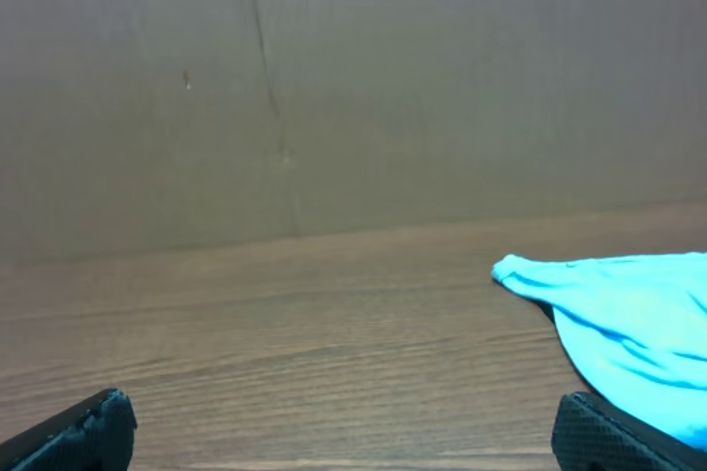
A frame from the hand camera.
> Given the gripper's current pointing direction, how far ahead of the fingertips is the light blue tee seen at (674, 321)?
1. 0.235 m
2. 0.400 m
1
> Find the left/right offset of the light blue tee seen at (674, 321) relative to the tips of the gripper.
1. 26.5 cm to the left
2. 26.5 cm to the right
2
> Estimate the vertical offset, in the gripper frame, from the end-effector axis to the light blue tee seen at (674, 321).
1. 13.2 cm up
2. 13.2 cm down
2
